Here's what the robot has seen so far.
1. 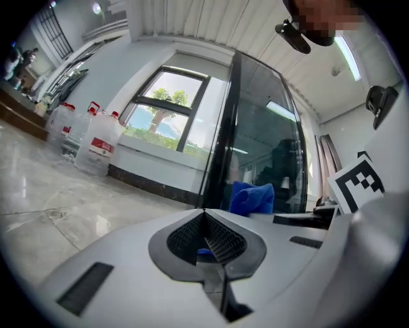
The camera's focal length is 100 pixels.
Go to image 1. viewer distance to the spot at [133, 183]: 69.2 cm
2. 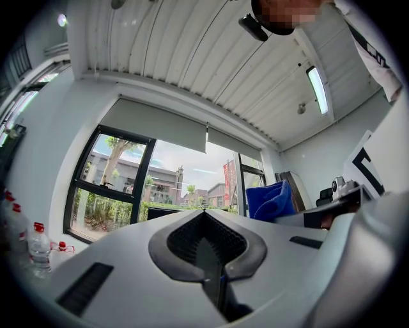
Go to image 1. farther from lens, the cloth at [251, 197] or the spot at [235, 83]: The spot at [235, 83]
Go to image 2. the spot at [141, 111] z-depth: 133.8 cm
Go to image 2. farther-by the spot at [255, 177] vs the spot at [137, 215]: 142.7 cm
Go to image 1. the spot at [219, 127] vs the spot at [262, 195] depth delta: 11.2 cm
